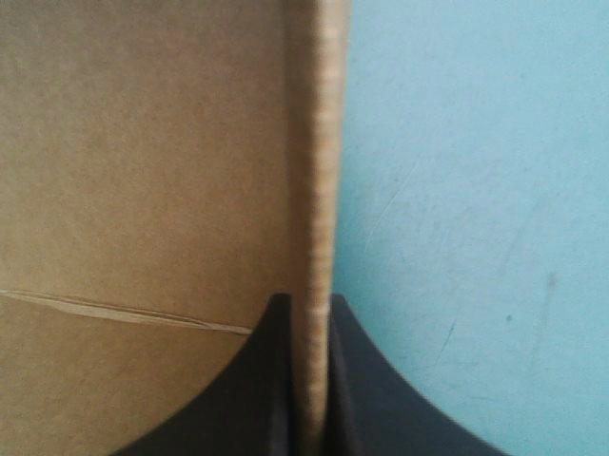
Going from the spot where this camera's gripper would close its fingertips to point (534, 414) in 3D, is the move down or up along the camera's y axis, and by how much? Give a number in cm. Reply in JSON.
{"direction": "down", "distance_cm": 10.0}

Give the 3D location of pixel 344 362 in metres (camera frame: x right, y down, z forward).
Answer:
(0.008, 0.029, 0.086)

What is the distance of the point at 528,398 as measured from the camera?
30.1 cm

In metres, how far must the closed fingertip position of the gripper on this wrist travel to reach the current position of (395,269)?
0.202

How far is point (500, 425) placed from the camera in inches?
11.82

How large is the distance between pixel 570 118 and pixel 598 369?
165mm

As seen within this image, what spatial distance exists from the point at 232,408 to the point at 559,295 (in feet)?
0.975

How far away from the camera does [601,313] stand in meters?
0.305

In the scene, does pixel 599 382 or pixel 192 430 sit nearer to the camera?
pixel 192 430

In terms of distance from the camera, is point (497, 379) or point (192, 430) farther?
point (497, 379)

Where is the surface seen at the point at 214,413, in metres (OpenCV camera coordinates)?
(-0.013, 0.031, 0.069)

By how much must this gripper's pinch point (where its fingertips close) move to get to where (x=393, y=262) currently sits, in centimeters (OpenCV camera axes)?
(5.9, 0.6, 19.3)

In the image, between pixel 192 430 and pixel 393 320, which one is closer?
pixel 192 430

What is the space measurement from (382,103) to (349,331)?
255mm

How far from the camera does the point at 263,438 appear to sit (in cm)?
6.2

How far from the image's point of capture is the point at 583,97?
325 mm

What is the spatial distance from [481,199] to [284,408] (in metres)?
0.276

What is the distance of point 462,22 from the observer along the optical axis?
33.6cm

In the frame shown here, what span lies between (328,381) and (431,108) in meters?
0.274

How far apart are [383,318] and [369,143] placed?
11.9 cm

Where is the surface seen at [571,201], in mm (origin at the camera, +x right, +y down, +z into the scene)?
(178, -3, 316)

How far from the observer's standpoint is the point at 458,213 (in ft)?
1.043

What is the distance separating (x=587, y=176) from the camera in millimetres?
318

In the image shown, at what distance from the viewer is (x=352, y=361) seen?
0.285 feet

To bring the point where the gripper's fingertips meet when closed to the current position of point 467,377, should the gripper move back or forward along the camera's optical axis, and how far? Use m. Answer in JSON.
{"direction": "forward", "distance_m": 0.181}
